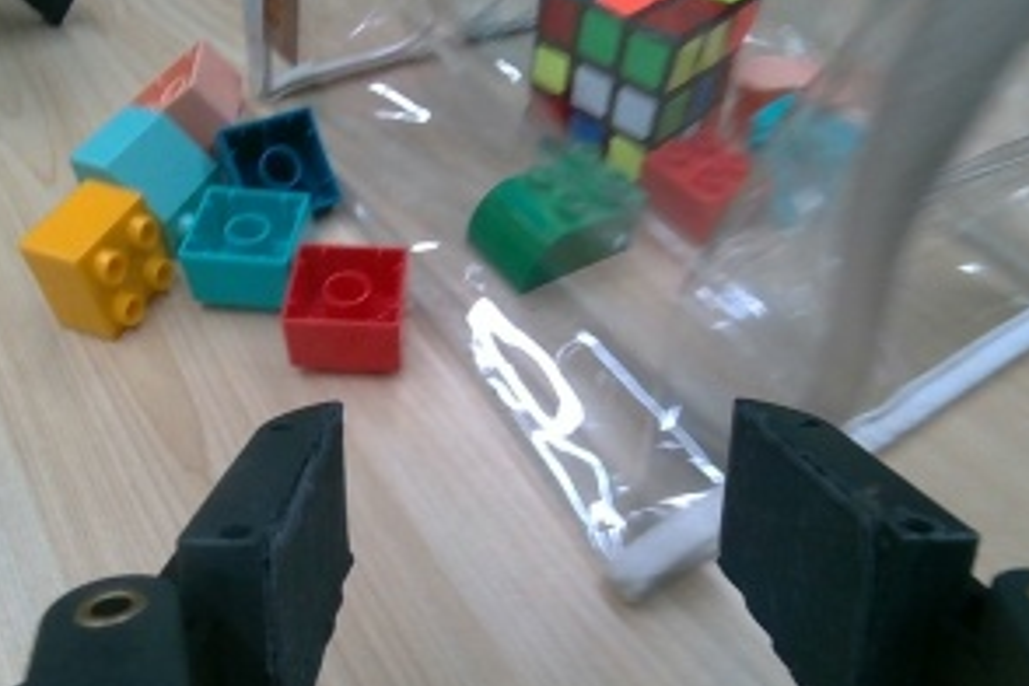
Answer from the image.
If you measured the green brick at (x=547, y=222) with a tape, what would you get along its longest side? 0.051 metres.
Give your best guess for how wide the green brick at (x=547, y=222) is. 0.036 metres.
how far the colour cube at (x=631, y=50) from the green brick at (x=547, y=222) 0.064 metres.
Estimate the camera's range to the green brick at (x=547, y=222). 0.236 metres.
